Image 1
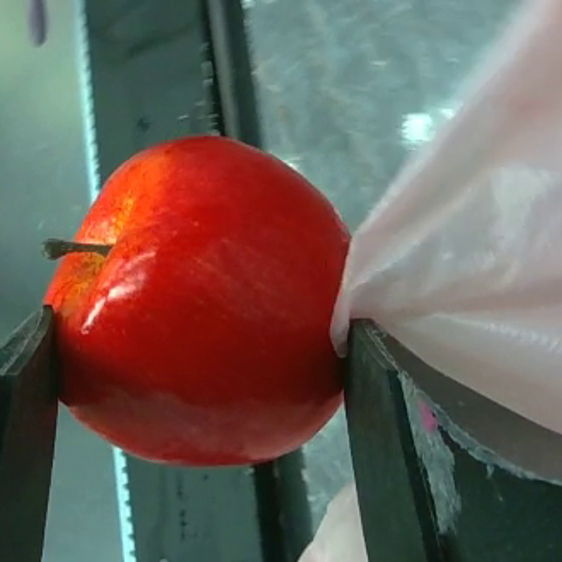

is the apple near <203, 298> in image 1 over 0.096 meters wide no
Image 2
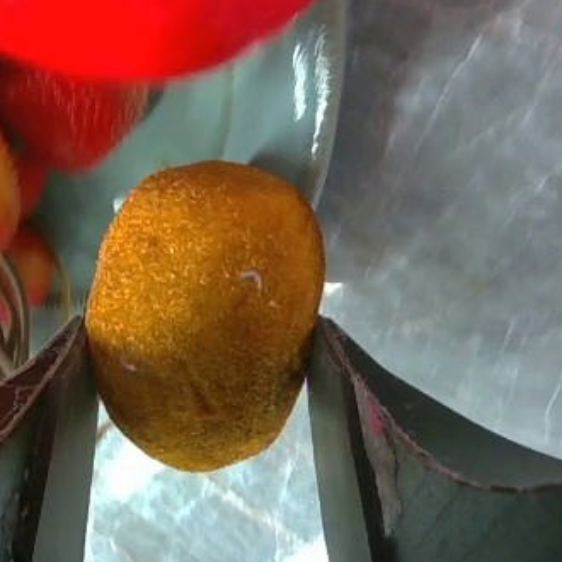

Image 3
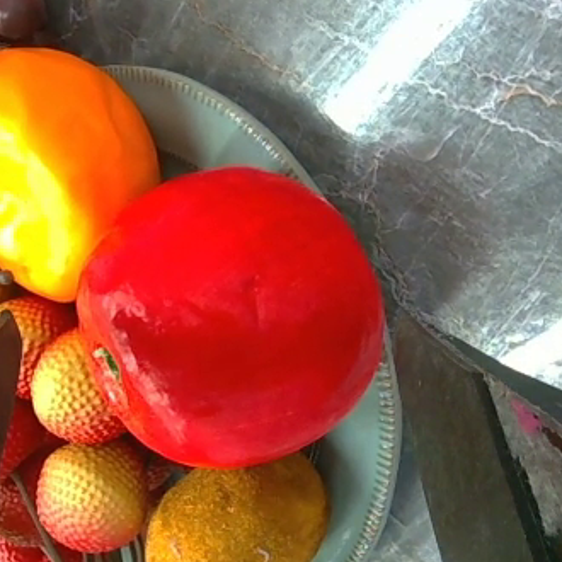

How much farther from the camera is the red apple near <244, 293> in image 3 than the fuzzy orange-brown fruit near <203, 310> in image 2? 0.027 meters
